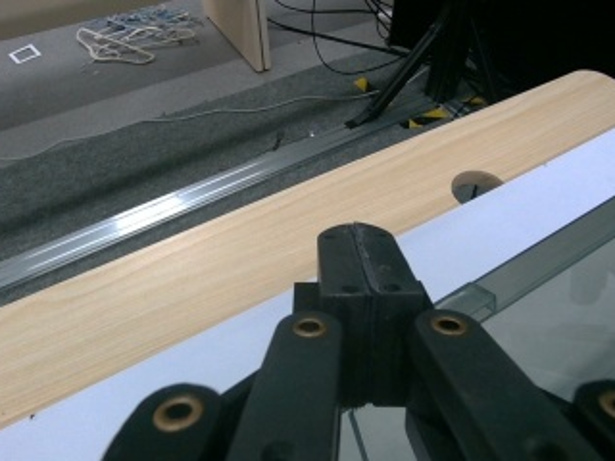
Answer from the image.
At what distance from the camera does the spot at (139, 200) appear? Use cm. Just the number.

124.0

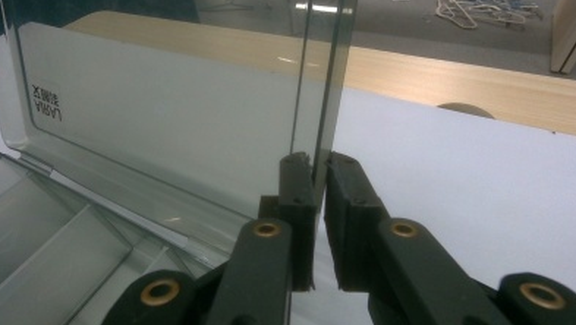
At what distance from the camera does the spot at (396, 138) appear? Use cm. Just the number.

20.3

